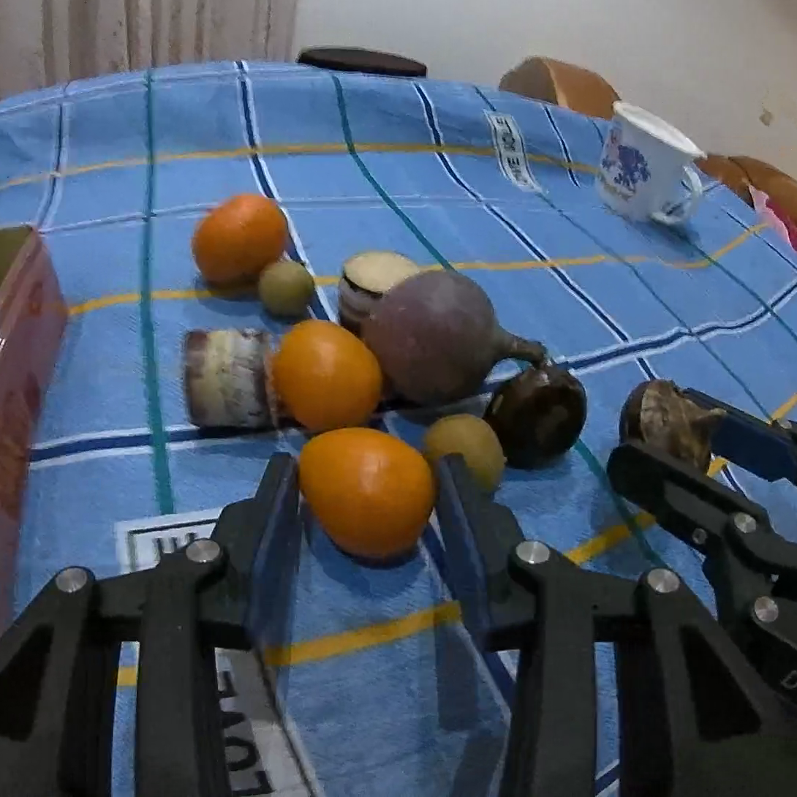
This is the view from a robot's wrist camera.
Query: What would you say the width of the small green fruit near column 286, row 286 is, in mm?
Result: 24
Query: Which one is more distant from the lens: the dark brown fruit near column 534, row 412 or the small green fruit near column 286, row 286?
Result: small green fruit
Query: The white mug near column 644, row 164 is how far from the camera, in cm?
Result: 32.7
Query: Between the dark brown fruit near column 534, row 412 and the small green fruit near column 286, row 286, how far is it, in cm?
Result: 11.0
